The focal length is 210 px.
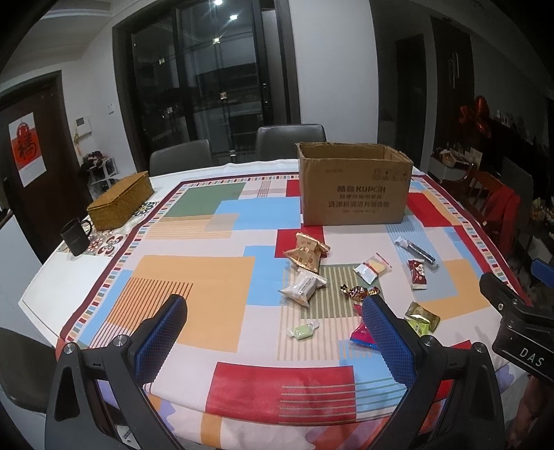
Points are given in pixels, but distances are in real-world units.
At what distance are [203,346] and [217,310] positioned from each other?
6.5cm

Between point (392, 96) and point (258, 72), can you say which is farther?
point (392, 96)

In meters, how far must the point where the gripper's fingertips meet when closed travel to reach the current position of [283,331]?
0.172

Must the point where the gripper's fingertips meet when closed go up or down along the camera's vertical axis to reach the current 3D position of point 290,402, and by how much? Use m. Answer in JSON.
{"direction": "down", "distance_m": 0.156}

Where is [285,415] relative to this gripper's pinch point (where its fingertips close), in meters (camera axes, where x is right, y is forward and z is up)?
(0.013, 0.043, -0.166)

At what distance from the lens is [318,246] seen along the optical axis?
36.6cm

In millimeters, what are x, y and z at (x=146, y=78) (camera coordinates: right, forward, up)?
(-1161, 1270, 1426)

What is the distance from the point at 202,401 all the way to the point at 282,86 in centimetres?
171.5

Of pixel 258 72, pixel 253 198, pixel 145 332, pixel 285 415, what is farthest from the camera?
pixel 258 72

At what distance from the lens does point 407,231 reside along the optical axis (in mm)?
410

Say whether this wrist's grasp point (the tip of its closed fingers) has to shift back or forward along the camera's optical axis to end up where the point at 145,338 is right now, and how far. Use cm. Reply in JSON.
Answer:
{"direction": "back", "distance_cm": 6.3}

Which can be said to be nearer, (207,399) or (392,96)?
(207,399)

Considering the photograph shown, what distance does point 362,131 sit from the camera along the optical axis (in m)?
1.364

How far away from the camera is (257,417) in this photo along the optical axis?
175mm

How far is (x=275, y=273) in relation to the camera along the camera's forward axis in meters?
0.360

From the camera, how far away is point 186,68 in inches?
48.37

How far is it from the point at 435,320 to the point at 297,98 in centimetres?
152.0

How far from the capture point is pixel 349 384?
0.196 metres

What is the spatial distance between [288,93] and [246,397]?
1.633 m

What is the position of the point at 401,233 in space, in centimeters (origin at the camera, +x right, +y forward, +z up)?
(27.7, 40.8, 0.4)

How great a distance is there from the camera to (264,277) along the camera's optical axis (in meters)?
0.356

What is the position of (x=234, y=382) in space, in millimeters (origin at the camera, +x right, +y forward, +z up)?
(-49, 214, -180)

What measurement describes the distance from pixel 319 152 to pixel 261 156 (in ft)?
2.158

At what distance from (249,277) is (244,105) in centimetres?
153.9

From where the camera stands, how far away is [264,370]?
0.226 metres

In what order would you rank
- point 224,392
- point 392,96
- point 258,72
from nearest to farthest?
point 224,392, point 258,72, point 392,96

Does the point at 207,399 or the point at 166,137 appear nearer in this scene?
the point at 207,399
